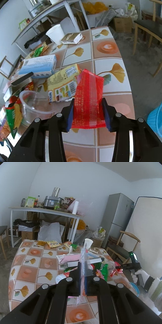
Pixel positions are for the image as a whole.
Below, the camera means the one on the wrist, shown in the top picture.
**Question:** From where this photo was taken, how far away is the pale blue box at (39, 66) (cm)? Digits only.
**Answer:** 20.2

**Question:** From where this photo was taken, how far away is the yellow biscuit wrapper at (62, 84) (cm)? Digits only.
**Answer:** 17.3

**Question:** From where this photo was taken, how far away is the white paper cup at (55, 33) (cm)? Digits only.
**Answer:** 27.1

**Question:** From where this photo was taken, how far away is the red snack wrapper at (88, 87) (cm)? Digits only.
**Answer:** 11.0

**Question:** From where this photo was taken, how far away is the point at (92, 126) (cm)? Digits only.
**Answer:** 9.2

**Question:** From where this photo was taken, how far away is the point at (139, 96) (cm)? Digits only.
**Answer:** 46.4

